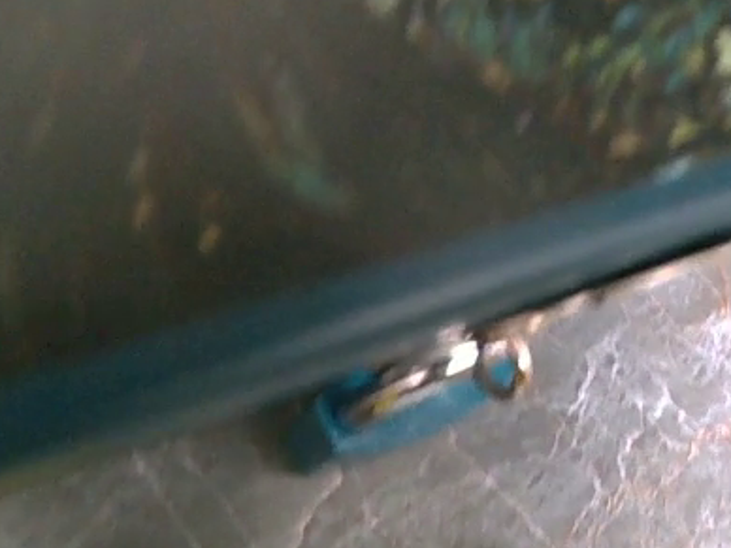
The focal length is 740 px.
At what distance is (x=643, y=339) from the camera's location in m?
0.12

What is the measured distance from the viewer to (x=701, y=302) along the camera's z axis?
0.13m

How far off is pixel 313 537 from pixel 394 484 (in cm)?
1.4

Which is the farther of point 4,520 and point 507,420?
point 507,420

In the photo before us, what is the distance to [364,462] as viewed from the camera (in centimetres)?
10.4

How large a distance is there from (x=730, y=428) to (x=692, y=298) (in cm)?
2.3

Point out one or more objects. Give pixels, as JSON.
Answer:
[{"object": "patterned box", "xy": [375, 63]}]

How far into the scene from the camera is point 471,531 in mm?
106

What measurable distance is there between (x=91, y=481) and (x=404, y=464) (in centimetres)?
4.2

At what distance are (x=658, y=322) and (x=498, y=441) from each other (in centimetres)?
3.7

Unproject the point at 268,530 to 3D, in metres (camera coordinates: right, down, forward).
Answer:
(-0.013, 0.034, 0.098)

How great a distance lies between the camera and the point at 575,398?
11.6 centimetres

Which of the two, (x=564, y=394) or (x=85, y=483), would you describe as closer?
(x=85, y=483)

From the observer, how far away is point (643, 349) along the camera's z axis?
0.12 meters

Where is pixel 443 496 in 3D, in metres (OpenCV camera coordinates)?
(0.011, 0.033, 0.106)

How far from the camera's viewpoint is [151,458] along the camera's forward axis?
0.10 metres

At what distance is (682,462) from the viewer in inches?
4.68
